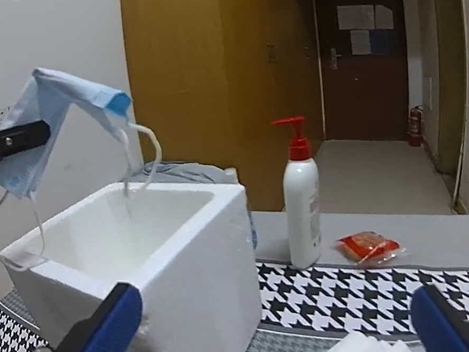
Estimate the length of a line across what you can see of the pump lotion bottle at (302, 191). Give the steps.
Physical size ≈ 4.5 cm
Opposite edges: (283, 194), (318, 189)
Apparent size = sqrt((318 - 283)^2 + (194 - 189)^2) = 35 px
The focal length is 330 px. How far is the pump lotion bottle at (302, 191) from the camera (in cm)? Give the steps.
Depth = focal length * physical size / apparent size = 330 * 4.5 / 35 = 42.4 cm
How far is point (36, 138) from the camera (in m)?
0.179
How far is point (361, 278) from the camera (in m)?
0.398
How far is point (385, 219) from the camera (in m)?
0.531
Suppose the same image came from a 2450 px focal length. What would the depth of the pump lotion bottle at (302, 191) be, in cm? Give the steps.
Depth = focal length * physical size / apparent size = 2450 * 4.5 / 35 = 315.0 cm
